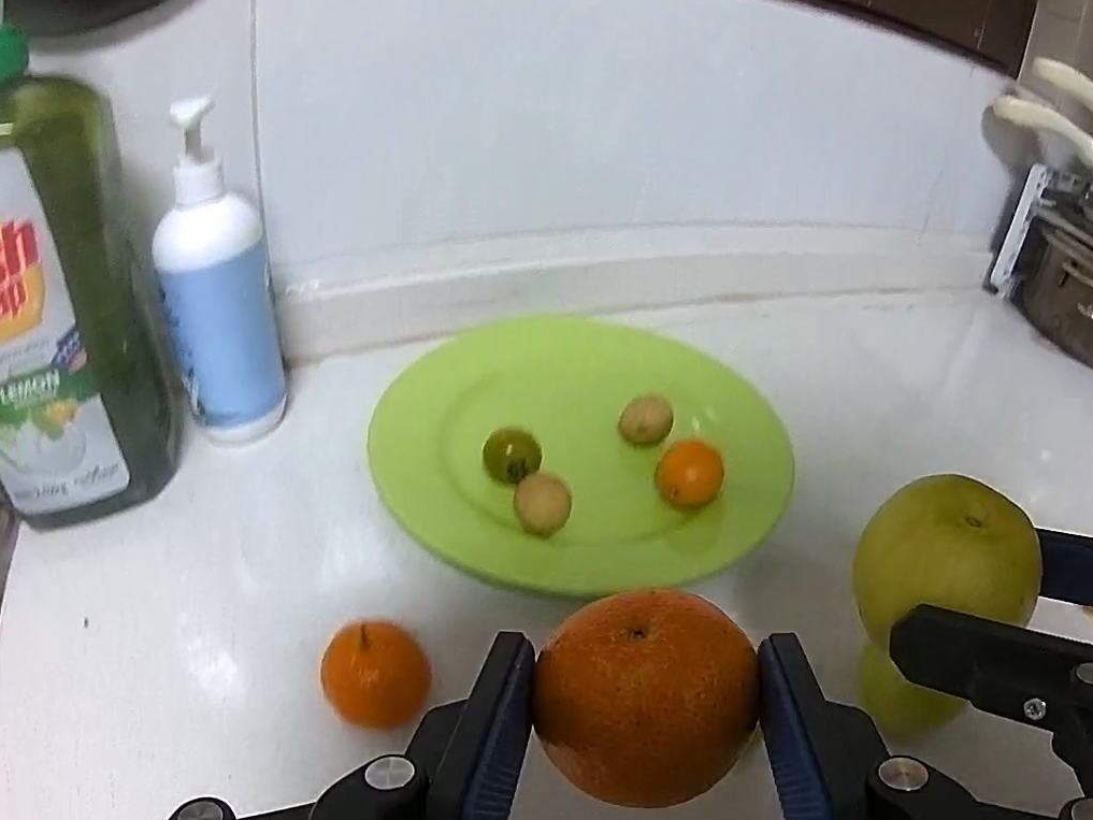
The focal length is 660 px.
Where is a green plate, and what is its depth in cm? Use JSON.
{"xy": [439, 441], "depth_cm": 32.9}
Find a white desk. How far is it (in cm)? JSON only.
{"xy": [170, 591], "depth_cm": 24.3}
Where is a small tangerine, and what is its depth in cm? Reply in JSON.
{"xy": [376, 674], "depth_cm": 20.4}
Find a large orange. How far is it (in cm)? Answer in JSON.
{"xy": [648, 699], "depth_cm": 10.2}
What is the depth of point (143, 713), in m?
0.198
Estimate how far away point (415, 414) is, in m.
0.335
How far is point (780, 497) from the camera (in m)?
0.322
